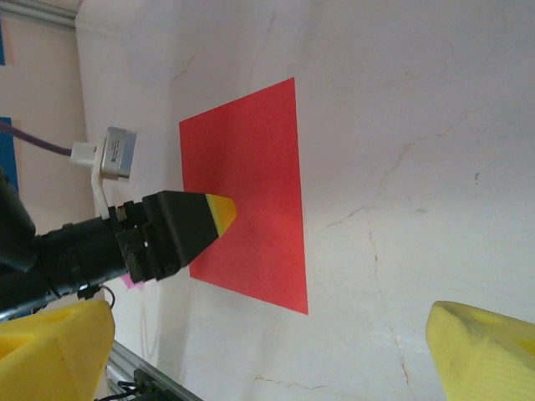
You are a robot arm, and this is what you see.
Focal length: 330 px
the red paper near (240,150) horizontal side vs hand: left
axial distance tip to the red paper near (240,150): 0.24 metres
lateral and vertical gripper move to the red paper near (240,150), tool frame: left by 0.03 metres, down by 0.03 metres
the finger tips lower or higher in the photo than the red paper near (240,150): lower
